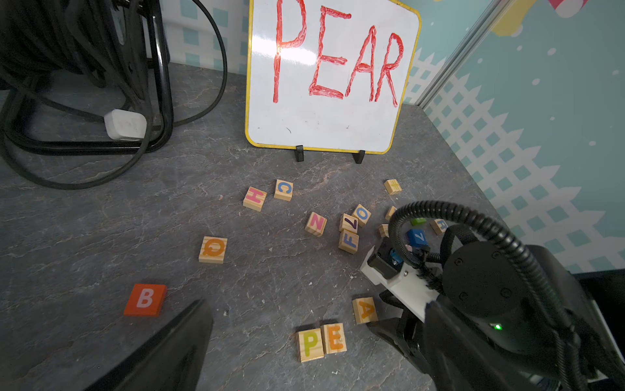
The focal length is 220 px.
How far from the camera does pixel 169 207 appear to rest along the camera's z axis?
1.031ft

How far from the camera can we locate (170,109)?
335 millimetres

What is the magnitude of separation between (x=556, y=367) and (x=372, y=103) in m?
0.440

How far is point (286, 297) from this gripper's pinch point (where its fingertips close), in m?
0.232

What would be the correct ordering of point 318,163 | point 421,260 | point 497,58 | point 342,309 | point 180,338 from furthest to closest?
point 497,58, point 318,163, point 342,309, point 421,260, point 180,338

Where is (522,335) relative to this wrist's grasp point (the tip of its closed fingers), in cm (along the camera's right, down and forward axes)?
(13.2, 3.7, 4.4)

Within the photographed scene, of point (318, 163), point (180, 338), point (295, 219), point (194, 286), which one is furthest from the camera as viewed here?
point (318, 163)

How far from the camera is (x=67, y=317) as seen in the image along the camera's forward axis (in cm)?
22.2

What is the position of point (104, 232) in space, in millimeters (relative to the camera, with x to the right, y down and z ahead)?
(-261, 50, 271)

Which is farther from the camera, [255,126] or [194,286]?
[255,126]

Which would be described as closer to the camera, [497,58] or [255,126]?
[255,126]

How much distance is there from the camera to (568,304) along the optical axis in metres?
0.130

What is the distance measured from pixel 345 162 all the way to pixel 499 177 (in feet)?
1.663

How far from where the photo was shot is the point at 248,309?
282mm

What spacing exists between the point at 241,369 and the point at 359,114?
44.7cm

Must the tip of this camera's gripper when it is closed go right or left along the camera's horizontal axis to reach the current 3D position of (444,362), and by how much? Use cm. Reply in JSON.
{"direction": "right", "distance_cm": 4.7}

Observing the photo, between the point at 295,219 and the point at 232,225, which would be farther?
the point at 295,219

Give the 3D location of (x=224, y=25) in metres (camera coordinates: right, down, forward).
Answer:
(-0.204, -0.343, 0.489)

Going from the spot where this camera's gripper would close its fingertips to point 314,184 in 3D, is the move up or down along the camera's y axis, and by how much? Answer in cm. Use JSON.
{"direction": "up", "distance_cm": 6.0}

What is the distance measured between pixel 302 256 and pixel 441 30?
0.744 metres

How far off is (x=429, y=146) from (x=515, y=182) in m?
0.247

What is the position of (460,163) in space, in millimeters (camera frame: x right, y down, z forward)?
(468, -78, 703)

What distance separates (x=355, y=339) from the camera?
30.7cm

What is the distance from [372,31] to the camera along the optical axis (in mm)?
420

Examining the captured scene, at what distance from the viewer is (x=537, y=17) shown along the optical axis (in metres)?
0.564

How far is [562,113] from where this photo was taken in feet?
1.751

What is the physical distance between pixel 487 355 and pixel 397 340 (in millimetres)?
227
